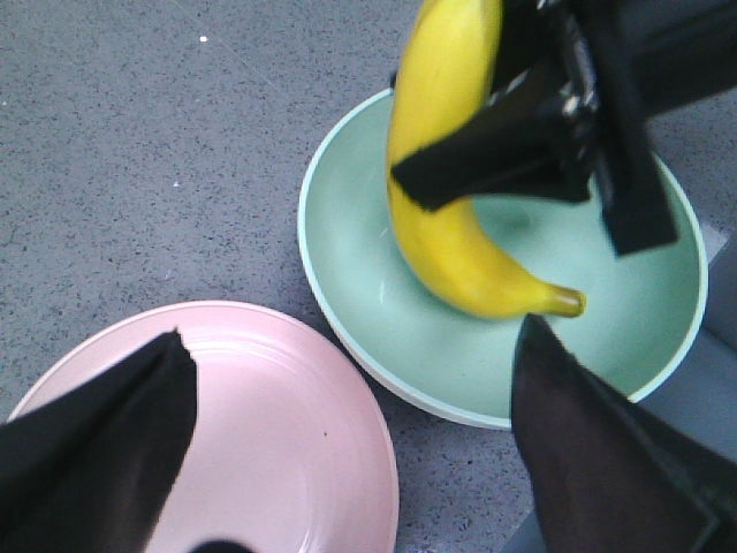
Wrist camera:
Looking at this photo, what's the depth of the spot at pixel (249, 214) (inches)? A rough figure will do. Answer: 15in
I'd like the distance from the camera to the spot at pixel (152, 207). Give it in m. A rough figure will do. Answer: 0.37m
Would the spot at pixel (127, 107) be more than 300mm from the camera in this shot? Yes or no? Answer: yes
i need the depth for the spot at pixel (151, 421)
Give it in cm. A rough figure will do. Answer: 9cm
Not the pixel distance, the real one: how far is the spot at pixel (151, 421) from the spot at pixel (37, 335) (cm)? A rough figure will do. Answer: 28cm
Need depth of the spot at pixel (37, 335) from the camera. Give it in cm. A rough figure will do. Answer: 33cm
